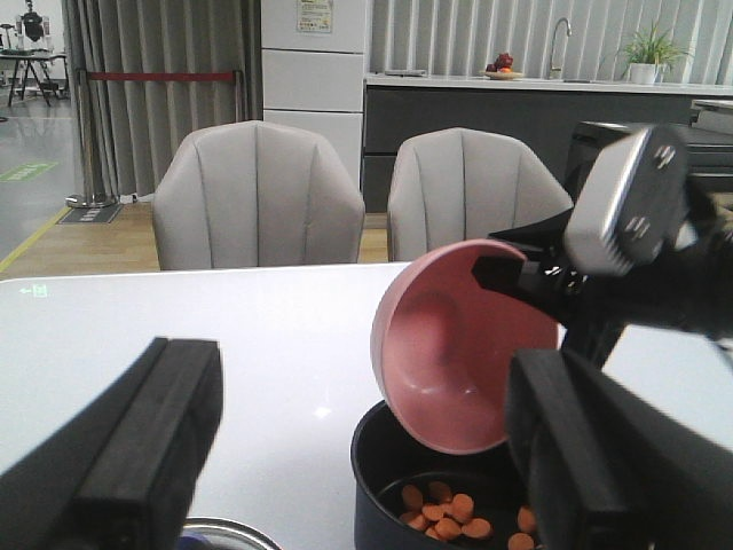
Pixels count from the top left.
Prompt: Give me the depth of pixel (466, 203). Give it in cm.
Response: About 144.1 cm.

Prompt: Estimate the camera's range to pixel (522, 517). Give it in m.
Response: About 0.437 m.

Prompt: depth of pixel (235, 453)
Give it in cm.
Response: About 50.9 cm.

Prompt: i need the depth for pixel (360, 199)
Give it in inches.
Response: About 51.3 in.

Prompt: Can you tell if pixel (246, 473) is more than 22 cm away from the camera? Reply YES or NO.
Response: YES.

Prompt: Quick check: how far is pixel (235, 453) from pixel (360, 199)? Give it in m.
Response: About 0.853 m.

